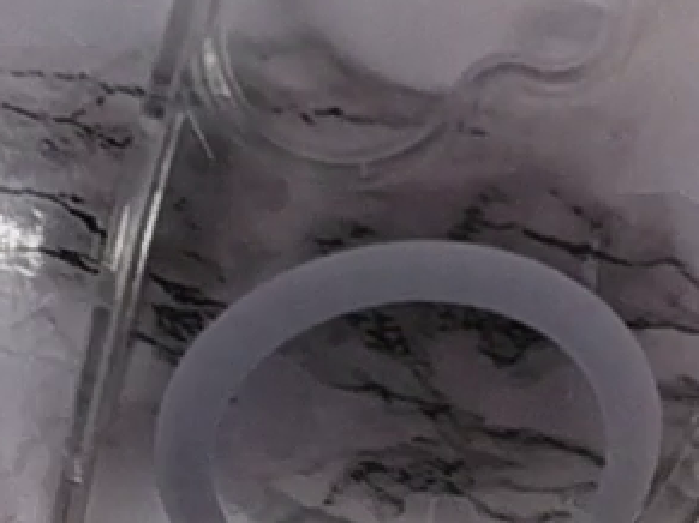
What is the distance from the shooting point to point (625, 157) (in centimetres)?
8.5

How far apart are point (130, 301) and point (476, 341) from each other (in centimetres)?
3.9

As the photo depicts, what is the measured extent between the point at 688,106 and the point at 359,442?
0.054 metres

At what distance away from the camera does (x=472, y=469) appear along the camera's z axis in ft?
0.331

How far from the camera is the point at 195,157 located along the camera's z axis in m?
0.084

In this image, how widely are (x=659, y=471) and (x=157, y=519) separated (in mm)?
66

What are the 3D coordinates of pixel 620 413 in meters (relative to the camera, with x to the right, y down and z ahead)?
(0.033, 0.019, 0.096)

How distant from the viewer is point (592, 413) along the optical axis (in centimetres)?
9.8

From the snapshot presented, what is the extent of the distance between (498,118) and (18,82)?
0.165 feet

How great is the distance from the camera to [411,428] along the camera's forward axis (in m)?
0.098

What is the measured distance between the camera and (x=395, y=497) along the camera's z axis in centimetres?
10.3

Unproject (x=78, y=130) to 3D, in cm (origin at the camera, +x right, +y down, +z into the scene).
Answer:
(-2.9, -1.3, 8.3)

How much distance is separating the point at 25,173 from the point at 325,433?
46mm

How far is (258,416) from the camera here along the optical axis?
0.319 ft

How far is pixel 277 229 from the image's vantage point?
0.288 ft

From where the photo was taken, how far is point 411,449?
0.099 m

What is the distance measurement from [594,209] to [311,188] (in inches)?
1.21

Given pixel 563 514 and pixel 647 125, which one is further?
pixel 563 514

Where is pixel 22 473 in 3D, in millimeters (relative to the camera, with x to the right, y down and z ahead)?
(-43, 29, 102)

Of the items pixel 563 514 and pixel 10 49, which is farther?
pixel 563 514

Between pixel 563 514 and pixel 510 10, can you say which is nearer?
pixel 510 10
